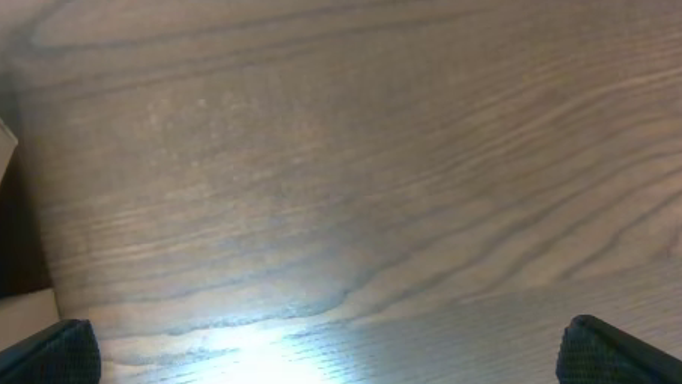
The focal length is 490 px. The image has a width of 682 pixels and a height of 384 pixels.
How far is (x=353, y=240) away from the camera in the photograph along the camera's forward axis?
0.34m

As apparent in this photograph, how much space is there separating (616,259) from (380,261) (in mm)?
160

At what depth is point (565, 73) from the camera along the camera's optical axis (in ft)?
1.08

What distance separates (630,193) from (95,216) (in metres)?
0.37

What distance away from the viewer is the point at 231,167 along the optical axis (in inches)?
13.29

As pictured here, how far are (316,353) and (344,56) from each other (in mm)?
206

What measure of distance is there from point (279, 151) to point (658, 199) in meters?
0.26

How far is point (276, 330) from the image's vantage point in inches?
13.50

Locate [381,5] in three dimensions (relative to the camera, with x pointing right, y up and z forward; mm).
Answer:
(28, 128, 330)

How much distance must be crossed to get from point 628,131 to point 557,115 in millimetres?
48

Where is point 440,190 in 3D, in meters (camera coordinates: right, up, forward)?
(0.067, 0.001, 0.336)

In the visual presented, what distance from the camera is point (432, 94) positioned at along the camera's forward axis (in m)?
0.33

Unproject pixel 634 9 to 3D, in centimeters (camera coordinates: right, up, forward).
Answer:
(19.7, 12.2, 32.7)

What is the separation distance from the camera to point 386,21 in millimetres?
330

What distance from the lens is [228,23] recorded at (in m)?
0.33

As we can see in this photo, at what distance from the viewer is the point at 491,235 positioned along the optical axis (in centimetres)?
33.7

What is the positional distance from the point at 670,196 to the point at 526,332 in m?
0.13

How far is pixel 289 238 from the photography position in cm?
33.9
